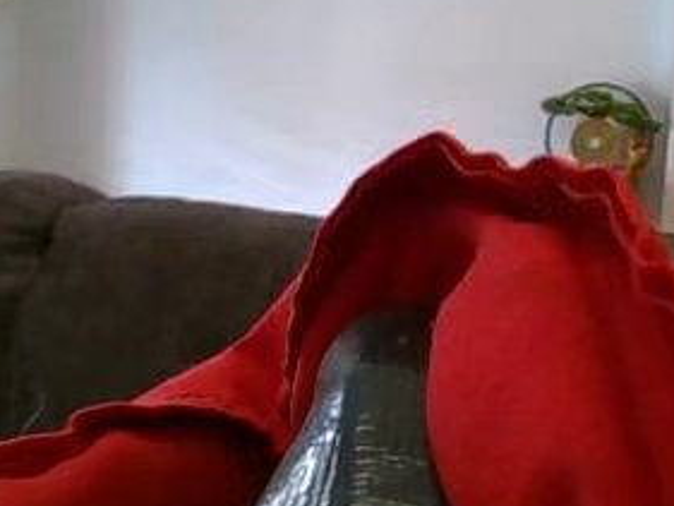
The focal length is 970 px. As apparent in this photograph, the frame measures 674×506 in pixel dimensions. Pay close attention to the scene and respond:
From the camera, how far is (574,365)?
0.067 metres

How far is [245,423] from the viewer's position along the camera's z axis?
98 mm

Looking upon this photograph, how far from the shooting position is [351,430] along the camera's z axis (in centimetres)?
6.5

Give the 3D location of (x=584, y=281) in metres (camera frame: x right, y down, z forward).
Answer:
(0.020, 0.002, 0.077)

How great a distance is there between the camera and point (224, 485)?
0.093 m

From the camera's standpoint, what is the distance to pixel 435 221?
0.318 ft

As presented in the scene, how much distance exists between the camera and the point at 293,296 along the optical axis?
0.339 feet

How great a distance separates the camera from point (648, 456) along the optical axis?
6.2 cm

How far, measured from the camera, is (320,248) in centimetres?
10.1

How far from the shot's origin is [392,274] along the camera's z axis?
9.9 centimetres

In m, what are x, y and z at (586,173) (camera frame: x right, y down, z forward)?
(0.024, -0.007, 0.091)
